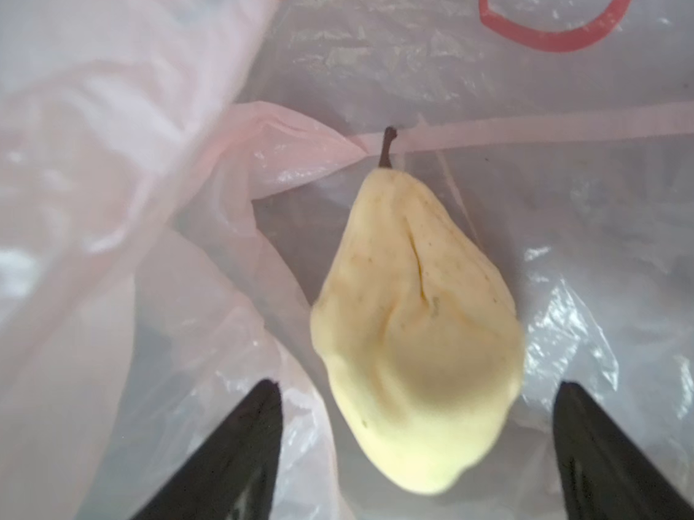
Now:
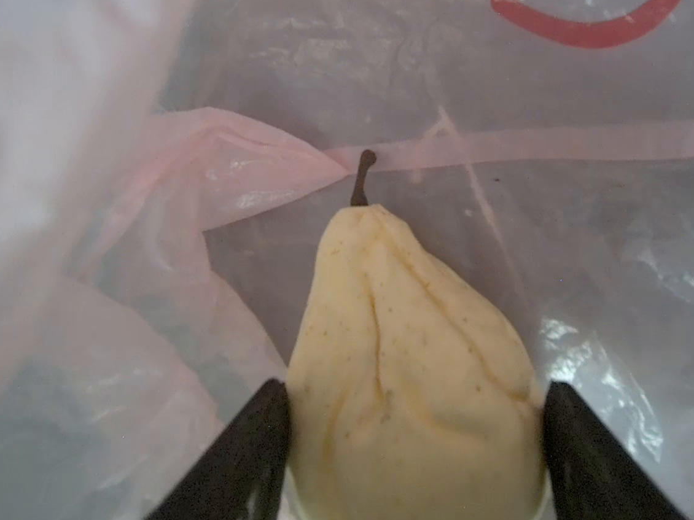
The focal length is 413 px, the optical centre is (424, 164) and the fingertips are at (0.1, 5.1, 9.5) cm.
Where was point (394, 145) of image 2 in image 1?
[405, 131]
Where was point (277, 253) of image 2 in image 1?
[310, 220]
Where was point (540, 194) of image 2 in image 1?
[521, 170]
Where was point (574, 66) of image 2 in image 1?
[545, 66]
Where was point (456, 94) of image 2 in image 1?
[453, 90]
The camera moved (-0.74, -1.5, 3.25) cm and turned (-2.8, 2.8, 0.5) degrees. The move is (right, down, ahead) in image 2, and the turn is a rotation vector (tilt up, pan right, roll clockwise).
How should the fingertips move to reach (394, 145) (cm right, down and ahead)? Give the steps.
In image 1: (405, 131)
Lens distortion: small
With the camera's turn undone = (405, 131) rotated by (2.8, -2.8, -0.5) degrees = (384, 111)
Parallax in y = 111 - 145 = -34 px
Pixels from centre = 111 - 164 = -53 px
Depth = (focal length * move down - pixels from centre * move ahead) / parallax = (413 * (-1.5) - (-53) * 3.25) / (-34) = (-619.5 - (-172.25)) / (-34) = -447.25 / (-34) = 13.2 cm
Right of the camera = (x - centre x) * depth / focal length = (394 - 424) * 13.2 / 413 = -1.0 cm
Down from the camera = (y - centre y) * depth / focal length = (145 - 164) * 13.2 / 413 = -0.6 cm
From the fingertips = (right, down, depth) - fingertips = (-1.0, -0.6, 13.2) - (0.1, 5.1, 9.5) = (-1.1, -5.7, 3.7) cm
Between the fingers? no
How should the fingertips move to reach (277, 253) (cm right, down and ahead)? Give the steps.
In image 1: (310, 220)
Lens distortion: small
With the camera's turn undone = (310, 220) rotated by (2.8, -2.8, -0.5) degrees = (289, 201)
Parallax in y = 201 - 253 = -52 px
Pixels from centre = 201 - 164 = 37 px
Depth = (focal length * move down - pixels from centre * move ahead) / parallax = (413 * (-1.5) - 37 * 3.25) / (-52) = (-619.5 - 120.25) / (-52) = -739.75 / (-52) = 14.2 cm
Right of the camera ~ -5.0 cm
Down from the camera ~ 2.9 cm
From the fingertips = (right, down, depth) - fingertips = (-5.0, 2.9, 14.2) - (0.1, 5.1, 9.5) = (-5.1, -2.2, 4.7) cm
Between the fingers? no
